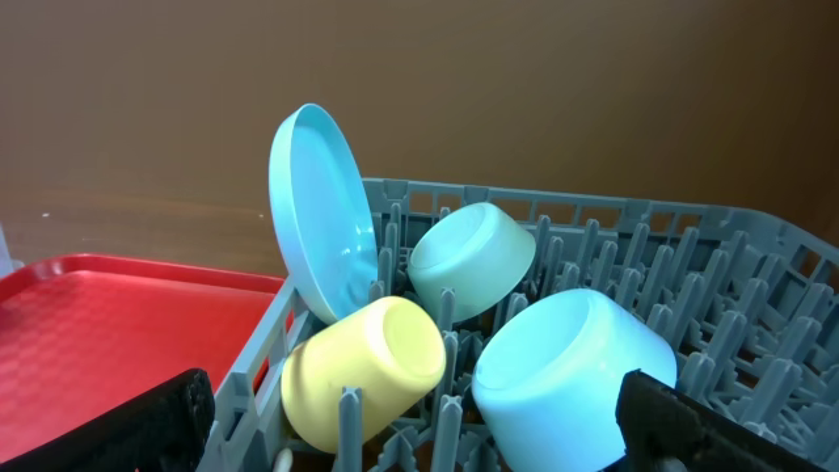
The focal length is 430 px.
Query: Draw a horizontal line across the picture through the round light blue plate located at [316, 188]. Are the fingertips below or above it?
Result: below
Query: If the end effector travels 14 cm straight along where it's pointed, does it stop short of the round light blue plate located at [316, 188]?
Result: yes
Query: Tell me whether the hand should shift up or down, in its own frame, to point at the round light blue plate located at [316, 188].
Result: down
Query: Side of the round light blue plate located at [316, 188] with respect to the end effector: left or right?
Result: left
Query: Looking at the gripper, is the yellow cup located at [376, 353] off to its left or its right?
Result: left
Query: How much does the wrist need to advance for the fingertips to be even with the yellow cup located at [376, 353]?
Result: 4.0 in
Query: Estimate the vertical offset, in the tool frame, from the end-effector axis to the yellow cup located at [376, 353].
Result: down 3.0 in
